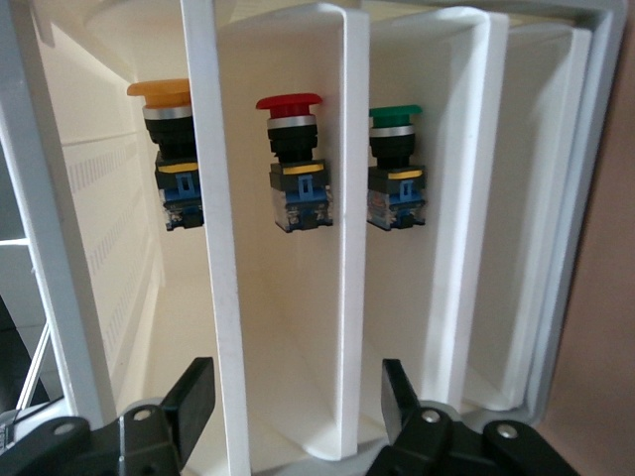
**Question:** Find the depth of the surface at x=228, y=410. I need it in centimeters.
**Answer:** The surface at x=228, y=410 sits about 19.3 cm away.

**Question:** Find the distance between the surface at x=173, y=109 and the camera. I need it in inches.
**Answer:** The depth is 7.6 in.

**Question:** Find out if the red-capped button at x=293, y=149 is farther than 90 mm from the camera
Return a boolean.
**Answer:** True

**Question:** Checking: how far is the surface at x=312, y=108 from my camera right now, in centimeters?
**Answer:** About 23.1 cm.

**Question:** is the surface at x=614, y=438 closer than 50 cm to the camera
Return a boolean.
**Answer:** True

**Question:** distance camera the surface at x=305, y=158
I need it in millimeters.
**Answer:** Maybe 224 mm.

